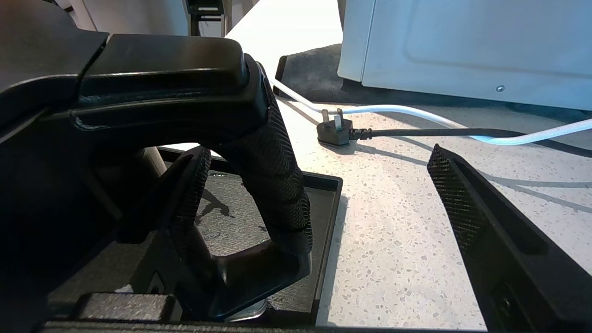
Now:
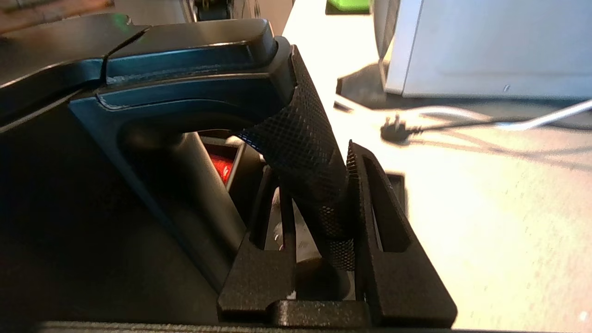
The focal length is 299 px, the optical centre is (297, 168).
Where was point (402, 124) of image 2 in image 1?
[346, 123]
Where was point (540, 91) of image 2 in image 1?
[546, 97]
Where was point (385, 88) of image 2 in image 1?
[339, 74]
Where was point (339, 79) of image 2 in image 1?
[283, 58]
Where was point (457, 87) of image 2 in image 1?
[432, 81]
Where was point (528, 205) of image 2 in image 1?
hidden
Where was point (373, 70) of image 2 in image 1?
[333, 51]
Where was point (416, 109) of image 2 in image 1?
[374, 105]
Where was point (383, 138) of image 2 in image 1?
[319, 139]
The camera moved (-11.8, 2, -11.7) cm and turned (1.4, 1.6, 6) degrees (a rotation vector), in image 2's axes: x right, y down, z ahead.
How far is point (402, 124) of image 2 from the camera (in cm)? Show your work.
Same point in image 1: (346, 123)
Lens distortion: small
With the camera's turn undone = (346, 123) rotated by (-1.4, -1.6, -6) degrees = (333, 126)
Disparity in x = 333 - 402 = -69 px
Pixels from centre = 333 - 297 = 36 px
Depth = (focal length × move right - pixels from centre × move ahead) / disparity = (299 × (-11.8) - 36 × (-11.7)) / (-69) = (-3528.2 - (-421.2)) / (-69) = -3107 / (-69) = 45.0 cm
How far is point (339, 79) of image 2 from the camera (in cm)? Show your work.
Same point in image 1: (283, 58)
Lens distortion: small
With the camera's turn undone = (283, 58) rotated by (-1.4, -1.6, -6) degrees = (264, 68)
Disparity in x = 264 - 339 = -75 px
Pixels from centre = 264 - 297 = -33 px
Depth = (focal length × move right - pixels from centre × move ahead) / disparity = (299 × (-11.8) - (-33) × (-11.7)) / (-75) = (-3528.2 - 386.1) / (-75) = -3914.3 / (-75) = 52.2 cm
